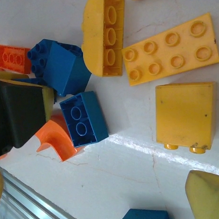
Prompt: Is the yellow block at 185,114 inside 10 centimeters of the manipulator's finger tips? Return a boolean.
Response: true

